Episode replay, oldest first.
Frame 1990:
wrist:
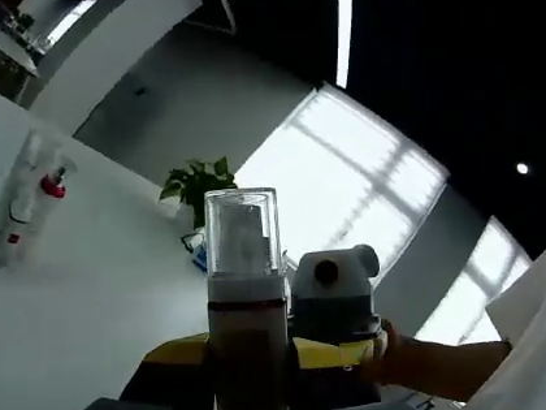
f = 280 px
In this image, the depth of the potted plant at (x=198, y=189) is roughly 1.14 m.
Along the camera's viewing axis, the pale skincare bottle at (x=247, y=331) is 0.09 m out.
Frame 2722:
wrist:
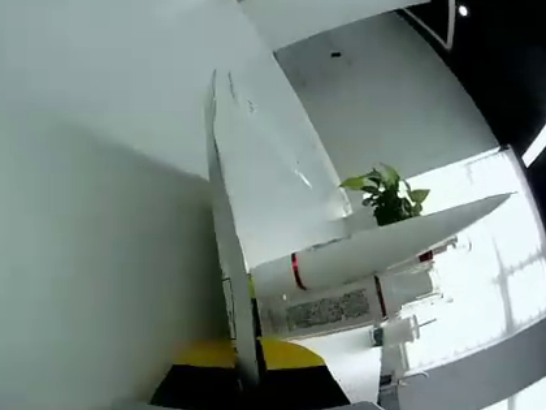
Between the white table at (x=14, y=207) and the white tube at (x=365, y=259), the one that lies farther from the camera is the white tube.
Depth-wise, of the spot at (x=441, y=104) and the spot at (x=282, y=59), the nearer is the spot at (x=441, y=104).
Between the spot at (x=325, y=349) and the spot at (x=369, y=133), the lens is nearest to the spot at (x=325, y=349).
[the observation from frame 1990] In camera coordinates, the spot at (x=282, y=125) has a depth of 2.83 m.
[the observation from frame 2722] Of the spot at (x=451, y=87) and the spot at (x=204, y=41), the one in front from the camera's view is the spot at (x=204, y=41).
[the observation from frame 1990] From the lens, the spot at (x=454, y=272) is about 2.40 m away.
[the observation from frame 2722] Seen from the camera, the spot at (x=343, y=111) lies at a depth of 2.67 m.
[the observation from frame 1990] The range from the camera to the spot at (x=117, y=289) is 0.43 m.
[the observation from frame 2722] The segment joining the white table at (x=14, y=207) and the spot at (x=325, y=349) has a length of 0.32 m.
